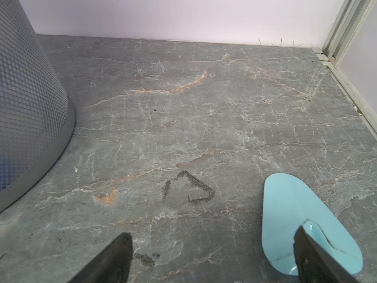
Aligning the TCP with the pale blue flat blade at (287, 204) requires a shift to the right.
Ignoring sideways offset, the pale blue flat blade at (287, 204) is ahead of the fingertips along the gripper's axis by 6.0 cm.
